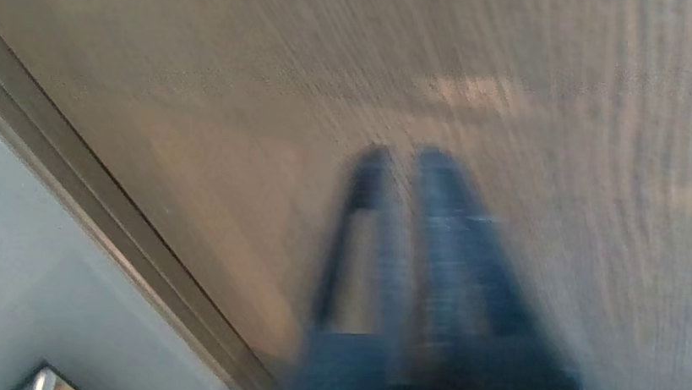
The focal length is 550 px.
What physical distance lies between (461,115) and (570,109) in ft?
0.212

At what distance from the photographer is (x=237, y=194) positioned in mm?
576

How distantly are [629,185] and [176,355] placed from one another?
0.812 m

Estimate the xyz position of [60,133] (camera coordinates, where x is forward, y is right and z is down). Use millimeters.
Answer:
(700, -365, -79)

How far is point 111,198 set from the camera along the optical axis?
2.498ft

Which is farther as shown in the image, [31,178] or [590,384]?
[31,178]

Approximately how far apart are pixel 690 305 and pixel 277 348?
2.196 ft

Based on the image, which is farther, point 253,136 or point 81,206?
point 81,206

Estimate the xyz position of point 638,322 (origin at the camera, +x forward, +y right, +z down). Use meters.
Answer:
(0.339, 0.185, 0.081)

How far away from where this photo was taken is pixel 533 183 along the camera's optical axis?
1.024 feet

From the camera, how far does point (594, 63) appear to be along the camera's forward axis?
0.786 feet

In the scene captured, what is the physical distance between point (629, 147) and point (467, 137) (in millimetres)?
90

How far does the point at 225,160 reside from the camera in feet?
1.753

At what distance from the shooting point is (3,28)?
615 mm

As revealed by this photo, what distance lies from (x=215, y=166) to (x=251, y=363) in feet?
1.786

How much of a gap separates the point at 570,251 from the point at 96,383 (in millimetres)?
731

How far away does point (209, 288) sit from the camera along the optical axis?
87.1 centimetres

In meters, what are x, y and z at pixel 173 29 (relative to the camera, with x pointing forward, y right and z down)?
(0.427, -0.136, -0.130)

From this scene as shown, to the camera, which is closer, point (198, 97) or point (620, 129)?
point (620, 129)

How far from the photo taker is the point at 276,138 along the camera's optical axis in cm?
44.9

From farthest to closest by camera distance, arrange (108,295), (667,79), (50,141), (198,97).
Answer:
1. (108,295)
2. (50,141)
3. (198,97)
4. (667,79)

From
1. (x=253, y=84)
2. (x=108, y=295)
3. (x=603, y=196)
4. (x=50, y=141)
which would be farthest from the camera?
(x=108, y=295)

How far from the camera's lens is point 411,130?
344 millimetres
